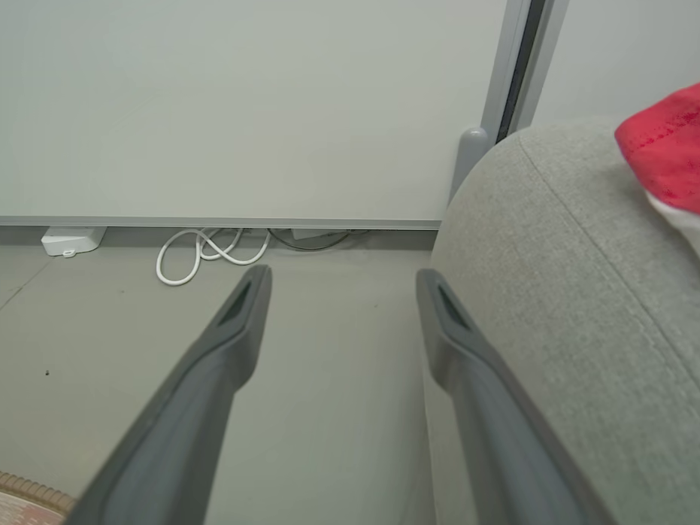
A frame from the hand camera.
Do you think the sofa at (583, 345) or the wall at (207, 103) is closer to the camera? the sofa
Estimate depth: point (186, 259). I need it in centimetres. around 67.5 centimetres
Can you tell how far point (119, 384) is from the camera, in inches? around 18.7 inches
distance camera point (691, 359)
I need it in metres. around 0.110 metres
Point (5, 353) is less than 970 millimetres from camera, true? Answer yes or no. yes
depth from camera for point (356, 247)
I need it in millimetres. around 717 millimetres
